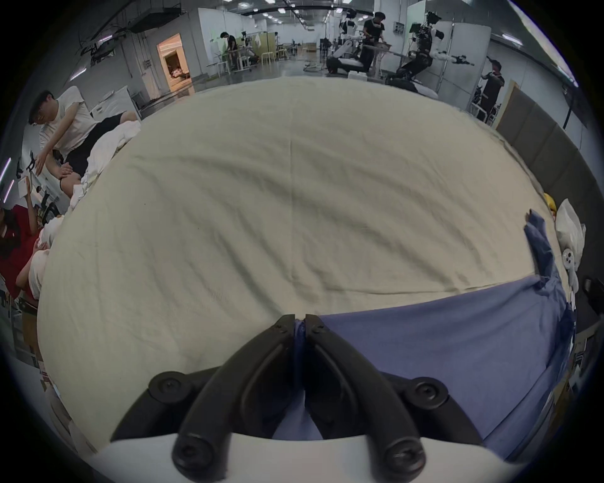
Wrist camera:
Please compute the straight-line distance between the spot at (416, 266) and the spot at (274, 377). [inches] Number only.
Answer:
6.3
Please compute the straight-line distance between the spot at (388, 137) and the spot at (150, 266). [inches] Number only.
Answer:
16.1
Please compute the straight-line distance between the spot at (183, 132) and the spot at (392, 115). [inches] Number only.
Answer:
19.7
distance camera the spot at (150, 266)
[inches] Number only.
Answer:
5.9
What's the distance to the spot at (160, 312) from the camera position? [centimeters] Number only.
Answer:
12.8
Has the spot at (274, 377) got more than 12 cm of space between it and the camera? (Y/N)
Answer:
N
